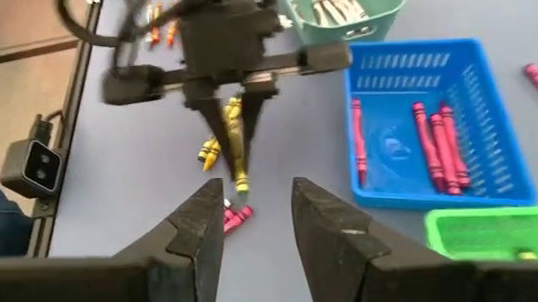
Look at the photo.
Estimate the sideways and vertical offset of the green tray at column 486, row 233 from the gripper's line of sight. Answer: Right 6.7 inches and down 3.3 inches.
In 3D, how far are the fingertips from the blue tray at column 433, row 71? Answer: Approx. 11.0 inches.
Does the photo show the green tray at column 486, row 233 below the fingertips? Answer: Yes.
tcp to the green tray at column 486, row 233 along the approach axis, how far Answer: Approx. 3.6 inches.
